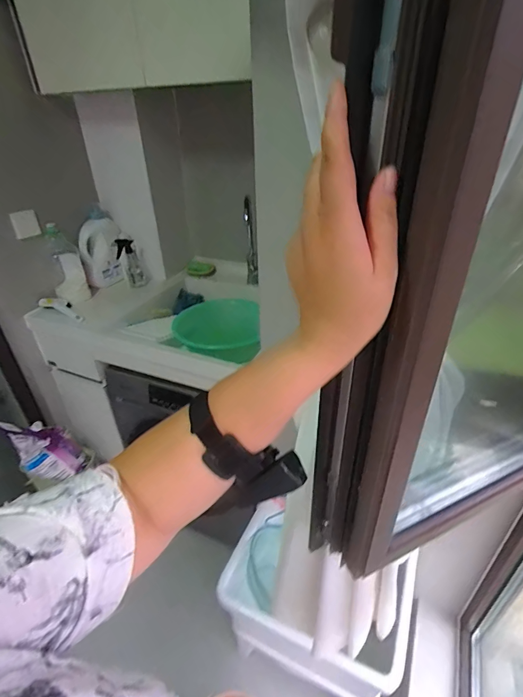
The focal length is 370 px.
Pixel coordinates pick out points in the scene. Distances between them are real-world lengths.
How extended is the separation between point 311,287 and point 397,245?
63 mm

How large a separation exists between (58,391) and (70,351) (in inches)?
9.91

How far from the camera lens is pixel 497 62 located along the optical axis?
0.187m

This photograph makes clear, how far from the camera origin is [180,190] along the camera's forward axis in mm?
1366

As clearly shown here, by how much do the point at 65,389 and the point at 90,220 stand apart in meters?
0.634

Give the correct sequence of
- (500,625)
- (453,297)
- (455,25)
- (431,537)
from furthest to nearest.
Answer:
(500,625) > (431,537) > (453,297) > (455,25)

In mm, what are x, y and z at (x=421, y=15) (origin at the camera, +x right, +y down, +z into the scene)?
(85, -177, 198)

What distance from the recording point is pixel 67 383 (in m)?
1.405

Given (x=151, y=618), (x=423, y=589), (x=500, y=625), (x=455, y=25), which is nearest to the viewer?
(x=455, y=25)

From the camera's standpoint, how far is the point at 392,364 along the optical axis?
0.979ft

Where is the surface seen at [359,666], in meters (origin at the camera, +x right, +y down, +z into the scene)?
(0.237, 0.771, 0.903)

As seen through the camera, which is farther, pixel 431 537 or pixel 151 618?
pixel 151 618

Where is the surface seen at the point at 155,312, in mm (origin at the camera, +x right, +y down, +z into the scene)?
(-404, -136, 1414)

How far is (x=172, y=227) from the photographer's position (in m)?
1.433

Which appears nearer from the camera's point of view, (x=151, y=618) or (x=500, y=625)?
(x=500, y=625)

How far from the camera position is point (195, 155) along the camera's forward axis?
1228mm

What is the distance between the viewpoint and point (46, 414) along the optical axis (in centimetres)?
155.5

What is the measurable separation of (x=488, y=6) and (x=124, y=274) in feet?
4.446

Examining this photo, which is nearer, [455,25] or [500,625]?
[455,25]

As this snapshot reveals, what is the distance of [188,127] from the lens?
110.6cm

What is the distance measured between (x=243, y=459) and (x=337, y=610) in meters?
0.512

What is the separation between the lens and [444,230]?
23.1cm

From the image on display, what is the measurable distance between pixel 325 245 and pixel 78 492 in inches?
10.77
